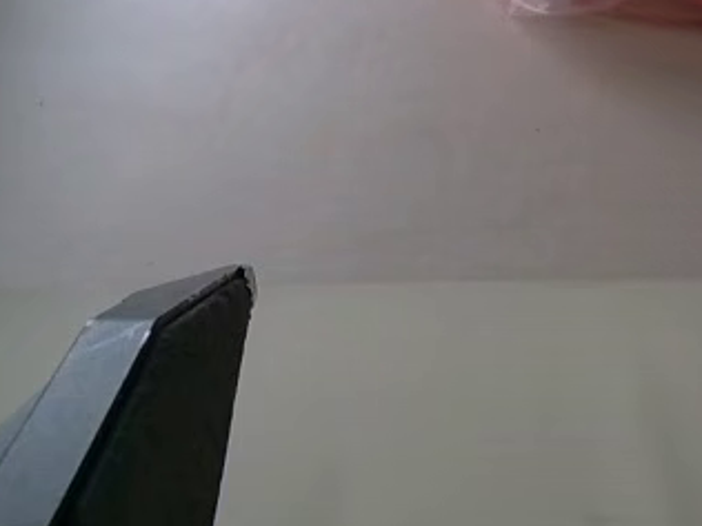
Comparing how far pixel 396,282 and pixel 232,342 are from the camera, the nearer is pixel 232,342.
The camera is separated from pixel 127,96 by 27.1 cm.
Pixel 694,36 has a depth from the camera of 32.0 cm.
